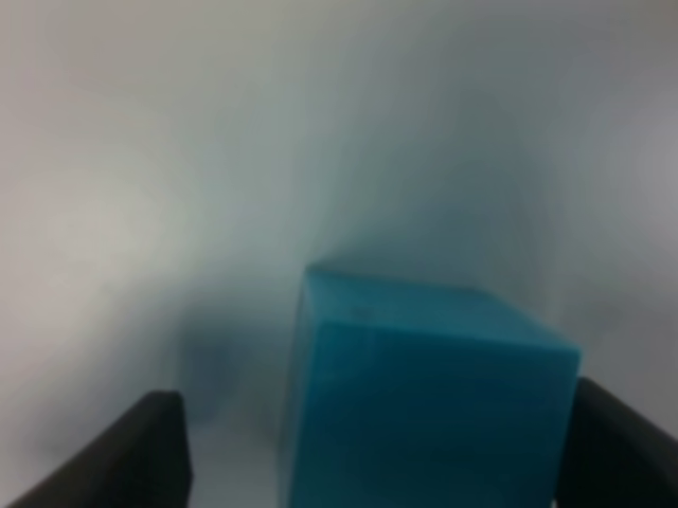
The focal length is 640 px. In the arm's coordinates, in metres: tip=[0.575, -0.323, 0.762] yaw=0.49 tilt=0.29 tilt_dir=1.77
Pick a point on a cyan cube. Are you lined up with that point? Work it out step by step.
Cyan cube: pixel (423, 391)
Spot straight below the gripper: (361, 421)
Gap right in the image ≈ 0.005 m
Gap up in the image ≈ 0.014 m
Image right, in the arm's axes = (cos(yaw), sin(yaw)) = (cos(0.49), sin(0.49)) = (0.882, 0.471)
Image up, in the arm's axes = (-sin(yaw), cos(yaw)) = (-0.471, 0.882)
Move = gap right × image right + gap up × image up = 0.005 × (0.882, 0.471) + 0.014 × (-0.471, 0.882) = (-0.002, 0.015) m
New position = tip + move = (0.575, -0.323) + (-0.002, 0.015) = (0.573, -0.308) m
Length of the move = √((-0.002)² + 0.015²) = 0.015 m
Lined up (within 0.02 m)? 0.015 < 0.02, so yes
